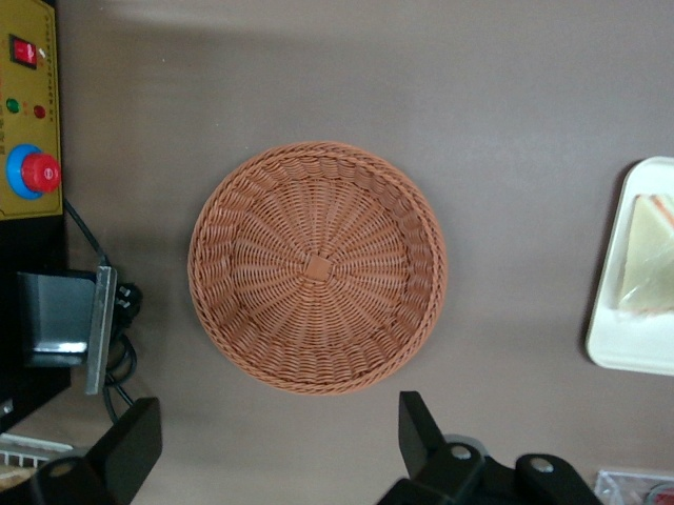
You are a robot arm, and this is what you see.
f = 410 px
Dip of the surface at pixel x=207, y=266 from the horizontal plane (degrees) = 61
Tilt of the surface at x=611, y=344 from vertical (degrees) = 90
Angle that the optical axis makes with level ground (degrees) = 81
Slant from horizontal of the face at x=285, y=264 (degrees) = 1
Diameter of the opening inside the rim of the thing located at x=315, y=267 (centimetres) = 27.6
